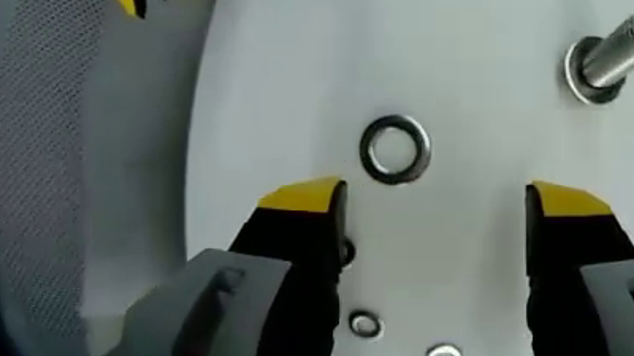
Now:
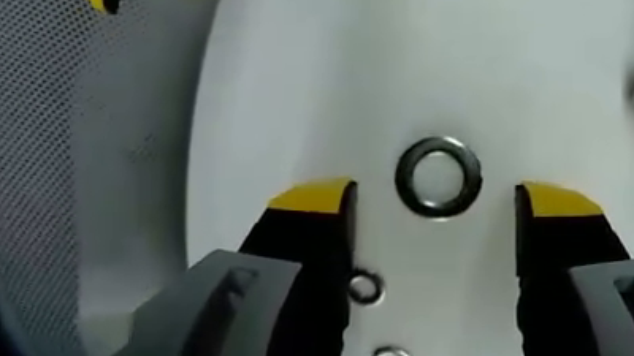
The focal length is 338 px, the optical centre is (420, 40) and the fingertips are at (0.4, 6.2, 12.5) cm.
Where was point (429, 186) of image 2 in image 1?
[387, 155]
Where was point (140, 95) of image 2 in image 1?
[144, 103]
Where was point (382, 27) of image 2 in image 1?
[349, 34]
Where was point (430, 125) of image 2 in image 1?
[388, 108]
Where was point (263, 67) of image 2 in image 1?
[251, 74]
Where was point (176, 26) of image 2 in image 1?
[174, 42]
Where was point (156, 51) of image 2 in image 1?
[157, 64]
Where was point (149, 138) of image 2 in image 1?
[151, 142]
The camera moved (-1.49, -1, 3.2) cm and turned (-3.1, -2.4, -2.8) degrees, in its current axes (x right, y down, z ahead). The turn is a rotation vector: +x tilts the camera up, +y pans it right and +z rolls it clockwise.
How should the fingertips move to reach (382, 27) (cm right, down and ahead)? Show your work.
In image 1: (349, 34)
Lens distortion: too large to triangulate
Depth by eye: about 15.5 cm
Right of the camera = (x - centre x) * depth / focal length = (382 - 420) * 15.5 / 338 = -1.7 cm
Down from the camera = (y - centre y) * depth / focal length = (27 - 40) * 15.5 / 338 = -0.6 cm
From the fingertips = (right, down, depth) - fingertips = (-1.7, -0.6, 15.5) - (0.4, 6.2, 12.5) = (-2.1, -6.8, 3.0) cm
Between the fingers? no
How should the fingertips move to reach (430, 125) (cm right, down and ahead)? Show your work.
In image 1: (388, 108)
Lens distortion: small
Without the rotation = (388, 108) rotated by (3.1, 2.4, 2.8) degrees = (400, 88)
Parallax in y = 88 - 125 = -37 px
Pixels from centre = 88 - 40 = 48 px
Depth = (focal length * move down - pixels from centre * move ahead) / parallax = (338 * (-1) - 48 * 3.2) / (-37) = (-338 - 153.6) / (-37) = -491.6 / (-37) = 13.3 cm
Right of the camera: about 0.4 cm
Down from the camera: about 3.5 cm
From the fingertips = (right, down, depth) - fingertips = (0.4, 3.5, 13.3) - (0.4, 6.2, 12.5) = (0.0, -2.7, 0.8) cm
Between the fingers? no
